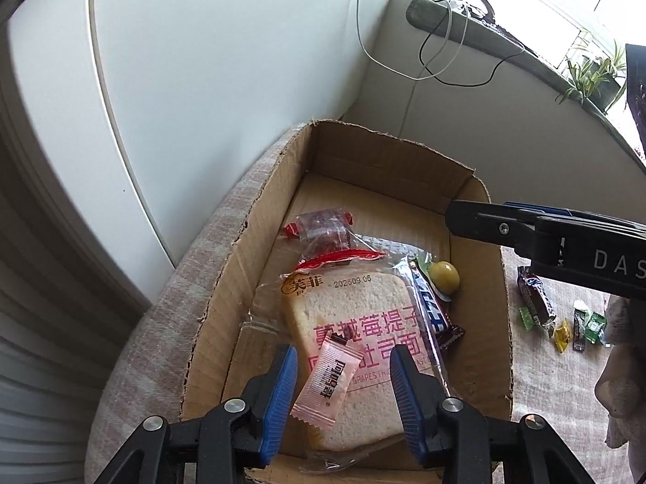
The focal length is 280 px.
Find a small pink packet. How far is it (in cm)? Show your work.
Position in the image: (317, 406)
Endpoints: (311, 373), (347, 390)
Size in the image = √((347 − 311)² + (390 − 373)²) = 40 px
Actual size ≈ 2.0 cm
Distance from the camera = focal length × actual size / size in the image = 280 × 2.0 / 40 = 14.0 cm
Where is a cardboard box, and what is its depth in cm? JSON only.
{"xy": [396, 186], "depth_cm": 26.4}
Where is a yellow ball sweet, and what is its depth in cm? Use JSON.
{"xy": [444, 275], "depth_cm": 21.6}
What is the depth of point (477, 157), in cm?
61.0
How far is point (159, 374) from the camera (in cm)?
15.6
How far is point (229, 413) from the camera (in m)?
0.07
